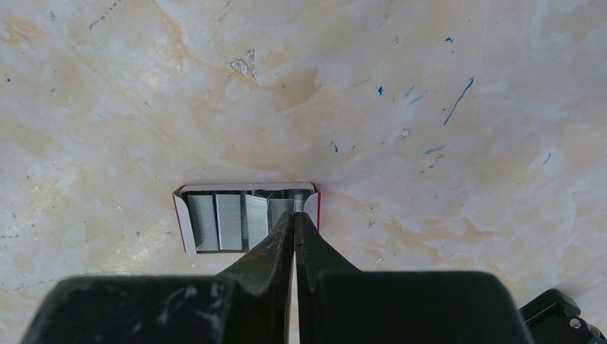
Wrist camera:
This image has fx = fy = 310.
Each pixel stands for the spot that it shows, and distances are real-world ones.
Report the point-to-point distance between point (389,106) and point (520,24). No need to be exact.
About 64 millimetres.
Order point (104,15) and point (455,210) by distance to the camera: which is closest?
Point (104,15).
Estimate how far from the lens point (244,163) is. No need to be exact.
About 156 millimetres.
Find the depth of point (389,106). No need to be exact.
About 146 millimetres.
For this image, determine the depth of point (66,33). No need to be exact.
About 123 millimetres.
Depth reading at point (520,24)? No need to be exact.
About 132 millimetres.
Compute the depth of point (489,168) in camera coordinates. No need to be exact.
About 166 millimetres.
